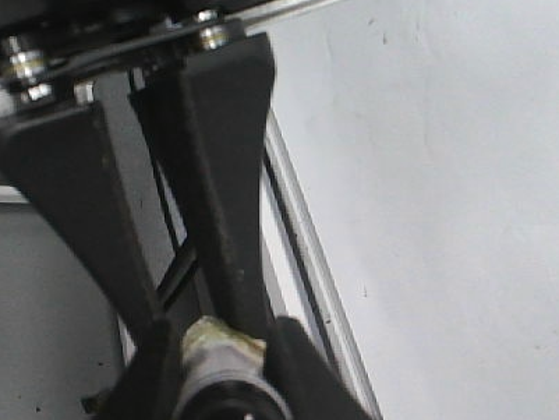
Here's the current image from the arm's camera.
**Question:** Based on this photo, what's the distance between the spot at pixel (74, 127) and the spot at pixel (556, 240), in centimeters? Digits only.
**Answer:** 22.1

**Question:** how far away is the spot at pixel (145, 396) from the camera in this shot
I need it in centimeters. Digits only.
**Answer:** 8.6

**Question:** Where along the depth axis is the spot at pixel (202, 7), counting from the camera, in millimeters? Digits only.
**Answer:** 137

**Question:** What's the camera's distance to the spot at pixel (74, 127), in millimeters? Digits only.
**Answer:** 124

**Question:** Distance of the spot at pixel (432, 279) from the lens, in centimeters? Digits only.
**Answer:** 34.6

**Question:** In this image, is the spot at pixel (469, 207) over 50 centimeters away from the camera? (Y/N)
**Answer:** N.

